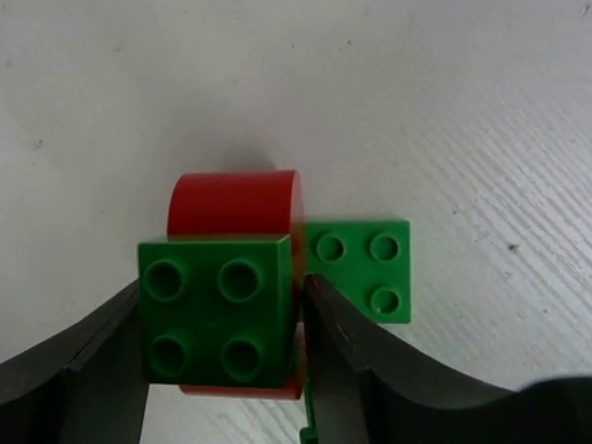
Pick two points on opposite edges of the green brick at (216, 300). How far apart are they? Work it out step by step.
Physical size: about 3.0 cm
Endpoints: (215, 239), (218, 385)
Size in the image = sqrt((218 - 215)^2 + (385 - 239)^2) = 146 px
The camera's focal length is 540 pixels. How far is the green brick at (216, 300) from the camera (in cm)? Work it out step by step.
Distance = focal length * physical size / size in the image = 540 * 3.0 / 146 = 11.1 cm
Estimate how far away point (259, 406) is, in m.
0.181
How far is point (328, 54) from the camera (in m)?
0.169
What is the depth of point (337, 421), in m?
0.095
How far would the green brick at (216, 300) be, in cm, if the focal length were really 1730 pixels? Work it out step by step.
Distance = focal length * physical size / size in the image = 1730 * 3.0 / 146 = 35.5 cm
